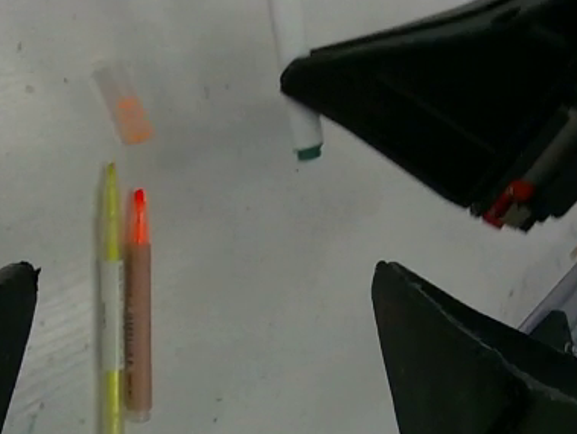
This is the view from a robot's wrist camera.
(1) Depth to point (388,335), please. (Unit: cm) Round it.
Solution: Approx. 14 centimeters.
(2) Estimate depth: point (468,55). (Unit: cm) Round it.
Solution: Approx. 20 centimeters.
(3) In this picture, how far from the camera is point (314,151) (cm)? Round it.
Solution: Approx. 24 centimeters.
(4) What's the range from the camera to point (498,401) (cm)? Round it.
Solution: Approx. 8 centimeters.
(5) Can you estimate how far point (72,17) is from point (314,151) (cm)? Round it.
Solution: Approx. 13 centimeters.
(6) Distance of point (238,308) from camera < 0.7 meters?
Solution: Yep.
